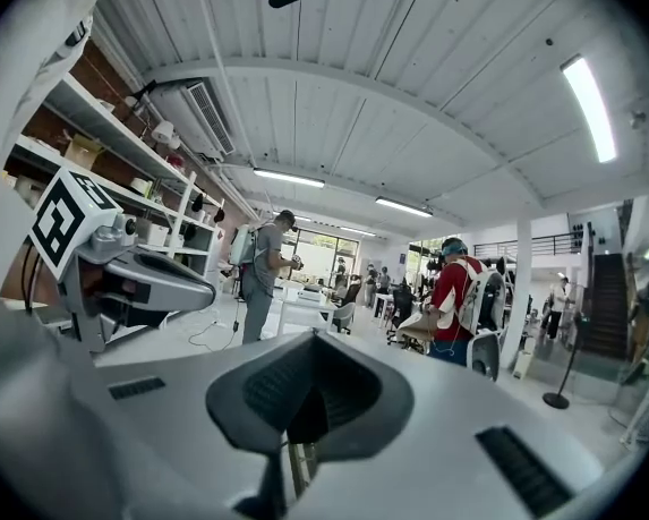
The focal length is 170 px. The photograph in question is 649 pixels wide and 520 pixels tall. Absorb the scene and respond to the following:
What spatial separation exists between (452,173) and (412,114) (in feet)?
4.786

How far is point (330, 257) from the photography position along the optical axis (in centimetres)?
452.9

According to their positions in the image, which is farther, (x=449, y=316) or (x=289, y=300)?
(x=289, y=300)

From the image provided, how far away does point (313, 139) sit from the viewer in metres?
2.072

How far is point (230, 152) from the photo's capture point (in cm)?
213.5

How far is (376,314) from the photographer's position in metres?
4.738

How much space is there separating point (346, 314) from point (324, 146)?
2.364 meters

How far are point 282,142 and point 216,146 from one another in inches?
40.20

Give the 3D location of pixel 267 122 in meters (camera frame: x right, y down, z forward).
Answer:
(-0.741, -1.815, 1.791)

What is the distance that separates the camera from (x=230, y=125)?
1799 mm

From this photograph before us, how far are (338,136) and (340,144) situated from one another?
15.4cm

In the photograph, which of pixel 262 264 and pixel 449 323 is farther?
pixel 262 264

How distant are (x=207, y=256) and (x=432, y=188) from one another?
13.595 feet

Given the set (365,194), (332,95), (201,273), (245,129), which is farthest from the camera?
(365,194)

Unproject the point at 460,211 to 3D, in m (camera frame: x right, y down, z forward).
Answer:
(3.014, -1.027, 3.125)

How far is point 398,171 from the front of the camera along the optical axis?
8.037ft

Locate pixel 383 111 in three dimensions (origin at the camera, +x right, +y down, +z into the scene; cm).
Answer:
(64.8, -156.5, 139.4)

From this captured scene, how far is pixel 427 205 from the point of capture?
10.504 ft

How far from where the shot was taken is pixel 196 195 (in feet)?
6.350

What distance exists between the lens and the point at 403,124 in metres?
1.488

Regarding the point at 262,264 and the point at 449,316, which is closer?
the point at 449,316

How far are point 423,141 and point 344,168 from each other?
134.0 centimetres

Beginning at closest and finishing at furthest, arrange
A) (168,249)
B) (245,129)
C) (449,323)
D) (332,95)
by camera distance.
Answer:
1. (449,323)
2. (332,95)
3. (168,249)
4. (245,129)
